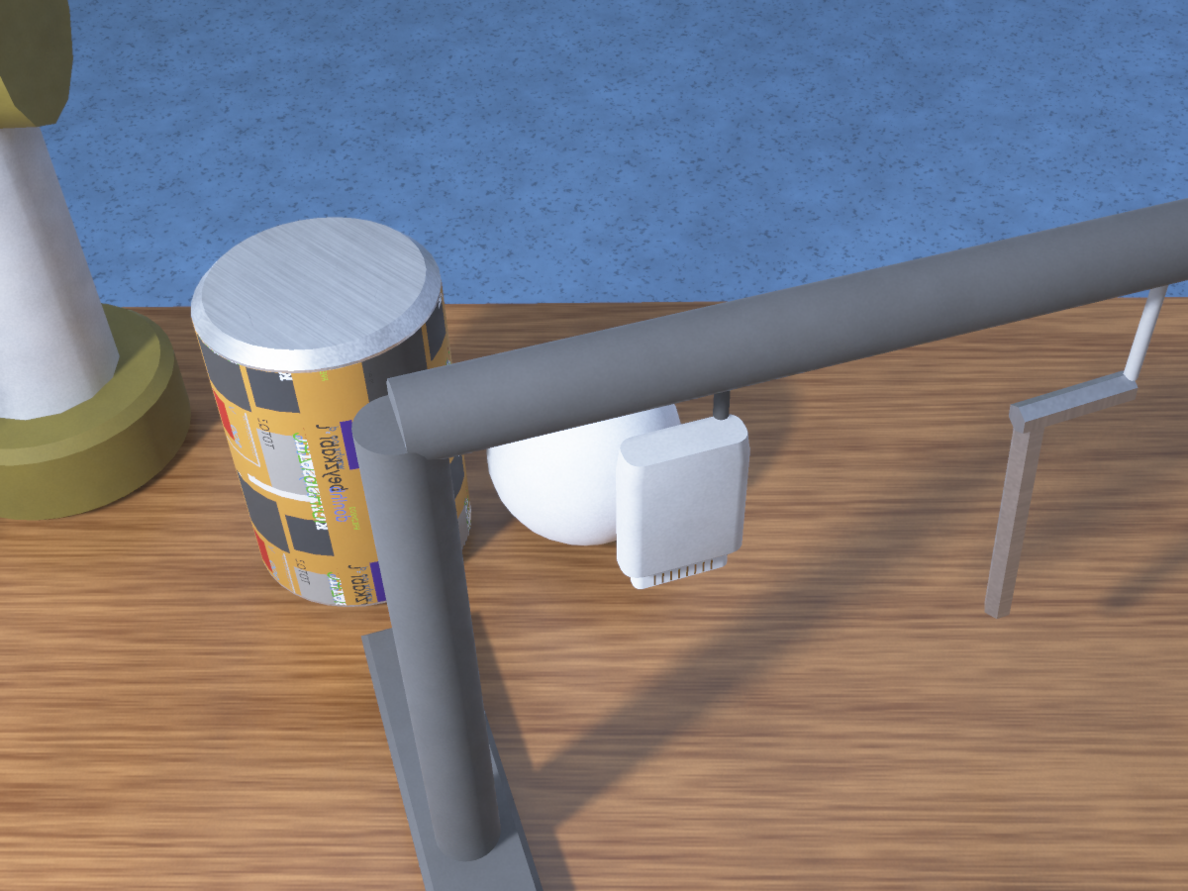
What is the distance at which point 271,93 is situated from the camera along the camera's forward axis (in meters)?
2.091

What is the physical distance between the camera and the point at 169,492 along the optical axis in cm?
49.0

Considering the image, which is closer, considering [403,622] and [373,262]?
[403,622]

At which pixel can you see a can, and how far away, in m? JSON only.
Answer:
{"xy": [305, 382], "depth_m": 0.376}

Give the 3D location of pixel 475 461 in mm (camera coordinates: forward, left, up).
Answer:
(497, 44, -6)

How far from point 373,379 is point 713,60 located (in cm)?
186.4

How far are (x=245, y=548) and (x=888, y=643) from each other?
222 millimetres

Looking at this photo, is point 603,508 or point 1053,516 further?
point 1053,516

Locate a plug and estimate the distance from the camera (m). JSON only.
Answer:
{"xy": [681, 499], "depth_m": 0.294}

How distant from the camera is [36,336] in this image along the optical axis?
1.470ft

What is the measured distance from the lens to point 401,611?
11.58 inches

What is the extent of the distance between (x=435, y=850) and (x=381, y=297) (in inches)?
6.18

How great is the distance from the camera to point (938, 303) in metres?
0.282

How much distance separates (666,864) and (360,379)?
16.2 centimetres

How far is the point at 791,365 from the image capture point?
0.279m

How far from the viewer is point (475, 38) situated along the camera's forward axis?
7.249 ft

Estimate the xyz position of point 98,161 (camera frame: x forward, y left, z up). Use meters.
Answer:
(1.956, 0.724, 0.414)

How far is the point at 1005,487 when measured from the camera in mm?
346

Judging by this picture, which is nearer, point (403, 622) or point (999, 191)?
point (403, 622)
